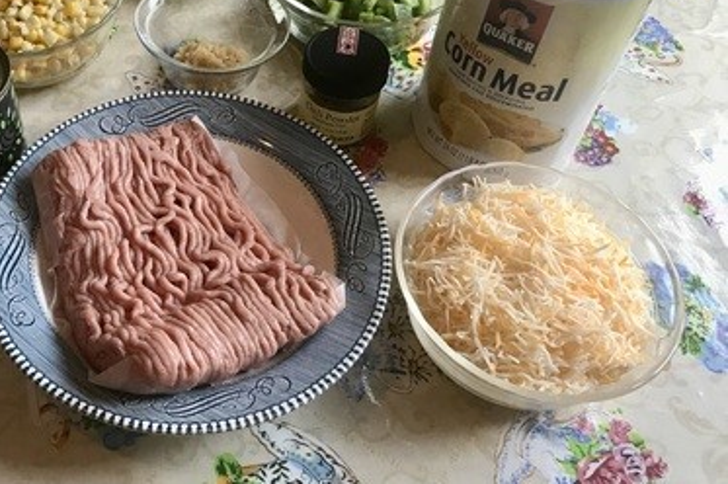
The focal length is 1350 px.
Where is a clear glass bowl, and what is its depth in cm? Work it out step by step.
Location: (613, 221)
Opposite edges: (399, 237), (680, 330)
Span in the image = sqrt((680 - 399)^2 + (330 - 237)^2) = 296 px
Real span ≈ 17.6 cm
Depth = focal length * real span / span in the image = 1350 * 17.6 / 296 = 80.3 cm
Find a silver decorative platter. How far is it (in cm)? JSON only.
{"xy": [297, 194], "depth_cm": 84.5}
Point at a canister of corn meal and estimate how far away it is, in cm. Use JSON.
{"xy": [537, 20], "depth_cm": 77.9}
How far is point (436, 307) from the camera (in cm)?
77.3
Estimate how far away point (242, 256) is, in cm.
79.4
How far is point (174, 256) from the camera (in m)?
0.80
